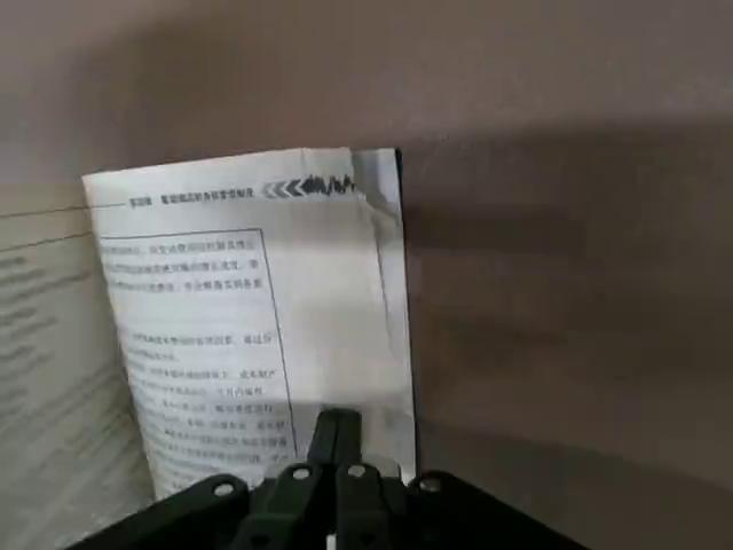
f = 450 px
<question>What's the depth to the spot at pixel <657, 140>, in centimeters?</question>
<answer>Around 9.2 cm</answer>
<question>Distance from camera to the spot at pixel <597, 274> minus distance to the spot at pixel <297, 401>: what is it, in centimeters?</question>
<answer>Around -4.8 cm</answer>
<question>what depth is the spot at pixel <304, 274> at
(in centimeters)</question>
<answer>Around 14.1 cm</answer>
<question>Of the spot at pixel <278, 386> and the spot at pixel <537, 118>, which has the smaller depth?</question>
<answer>The spot at pixel <537, 118></answer>
